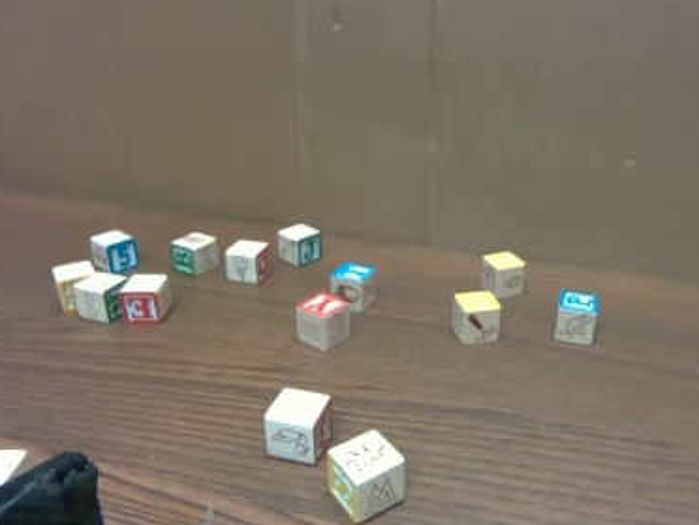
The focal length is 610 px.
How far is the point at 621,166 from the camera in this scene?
54.0cm

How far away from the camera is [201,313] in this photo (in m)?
0.529

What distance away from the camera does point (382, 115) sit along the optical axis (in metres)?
0.616

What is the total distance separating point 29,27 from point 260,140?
0.332 m

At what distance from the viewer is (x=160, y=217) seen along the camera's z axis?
0.745m

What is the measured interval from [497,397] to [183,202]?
1.639 ft

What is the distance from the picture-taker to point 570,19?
20.11 inches

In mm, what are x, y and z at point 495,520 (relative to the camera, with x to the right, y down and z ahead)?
(78, 137, 316)

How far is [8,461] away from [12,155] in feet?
2.188

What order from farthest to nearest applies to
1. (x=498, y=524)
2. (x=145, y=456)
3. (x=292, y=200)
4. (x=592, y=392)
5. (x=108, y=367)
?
(x=292, y=200) → (x=108, y=367) → (x=592, y=392) → (x=145, y=456) → (x=498, y=524)

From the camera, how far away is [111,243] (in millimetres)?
588

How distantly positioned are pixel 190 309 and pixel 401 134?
264 mm

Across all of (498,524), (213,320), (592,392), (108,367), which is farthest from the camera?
(213,320)

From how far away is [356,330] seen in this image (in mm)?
498

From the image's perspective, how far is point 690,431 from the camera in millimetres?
369

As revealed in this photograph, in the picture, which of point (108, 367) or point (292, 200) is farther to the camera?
point (292, 200)

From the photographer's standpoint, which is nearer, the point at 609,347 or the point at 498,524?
the point at 498,524

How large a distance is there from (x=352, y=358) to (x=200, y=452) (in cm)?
13.2

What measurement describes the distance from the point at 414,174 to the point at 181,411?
33.6cm

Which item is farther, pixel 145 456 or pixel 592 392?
pixel 592 392

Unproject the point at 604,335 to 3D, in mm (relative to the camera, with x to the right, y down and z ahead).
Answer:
(207, 60, 475)

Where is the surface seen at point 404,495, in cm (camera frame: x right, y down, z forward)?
(3.1, 12.9, 33.6)

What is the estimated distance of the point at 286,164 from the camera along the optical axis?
68.6cm
